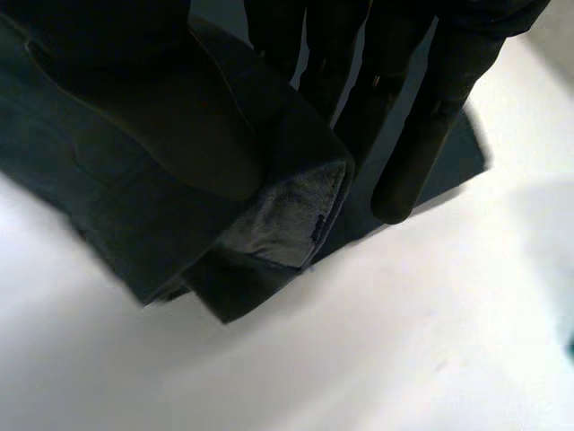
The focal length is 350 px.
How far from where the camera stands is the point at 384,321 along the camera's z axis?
0.227m

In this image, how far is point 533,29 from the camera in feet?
2.008

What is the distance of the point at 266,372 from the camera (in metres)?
0.185

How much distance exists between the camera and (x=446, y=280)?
265 millimetres

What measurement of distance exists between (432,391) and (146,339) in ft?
0.570

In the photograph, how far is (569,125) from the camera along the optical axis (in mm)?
510

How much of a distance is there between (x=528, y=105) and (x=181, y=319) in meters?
0.527

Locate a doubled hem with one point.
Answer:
(268, 216)

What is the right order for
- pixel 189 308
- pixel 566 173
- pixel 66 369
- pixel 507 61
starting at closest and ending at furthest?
1. pixel 66 369
2. pixel 189 308
3. pixel 566 173
4. pixel 507 61

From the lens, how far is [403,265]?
255 millimetres

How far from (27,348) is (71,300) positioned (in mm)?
25

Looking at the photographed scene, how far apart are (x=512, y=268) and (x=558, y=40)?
51.7 centimetres

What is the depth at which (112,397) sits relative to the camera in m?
0.158

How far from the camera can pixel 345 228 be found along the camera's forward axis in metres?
0.244

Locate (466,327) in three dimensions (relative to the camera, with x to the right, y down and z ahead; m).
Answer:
(0.132, 0.083, 0.253)

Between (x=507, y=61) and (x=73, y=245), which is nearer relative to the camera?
(x=73, y=245)

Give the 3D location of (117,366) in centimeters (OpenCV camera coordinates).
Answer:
(-7.7, 7.2, 16.3)

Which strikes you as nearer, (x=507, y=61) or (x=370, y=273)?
(x=370, y=273)
